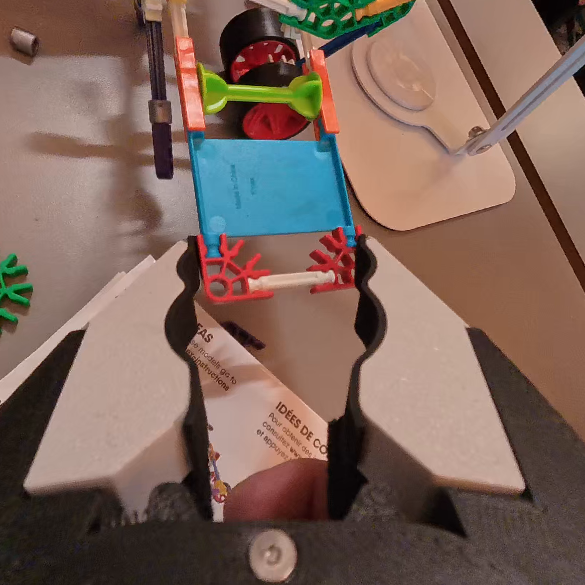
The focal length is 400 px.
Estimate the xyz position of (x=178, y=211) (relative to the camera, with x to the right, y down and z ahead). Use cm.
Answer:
(-5.8, -4.1, 19.8)

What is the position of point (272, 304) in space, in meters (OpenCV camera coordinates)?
(-0.011, 0.006, 0.207)

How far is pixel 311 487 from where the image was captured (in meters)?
0.15

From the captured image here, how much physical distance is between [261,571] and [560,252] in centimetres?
36.6

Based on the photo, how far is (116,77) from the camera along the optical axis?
0.20 metres

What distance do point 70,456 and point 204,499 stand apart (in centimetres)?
9.9

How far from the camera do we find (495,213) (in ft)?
1.02

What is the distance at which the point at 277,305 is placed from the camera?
0.682 feet

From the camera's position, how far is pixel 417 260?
262mm

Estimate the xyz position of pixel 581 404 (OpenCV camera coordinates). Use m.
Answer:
(0.200, 0.077, 0.292)

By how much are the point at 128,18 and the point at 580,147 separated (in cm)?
42.3

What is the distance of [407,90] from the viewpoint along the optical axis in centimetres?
29.1

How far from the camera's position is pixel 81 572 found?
48 millimetres

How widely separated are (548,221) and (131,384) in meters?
0.37

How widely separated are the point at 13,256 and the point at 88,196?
0.139ft

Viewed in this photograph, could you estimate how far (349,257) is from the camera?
14.3cm

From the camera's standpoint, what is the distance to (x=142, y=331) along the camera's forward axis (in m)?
0.09
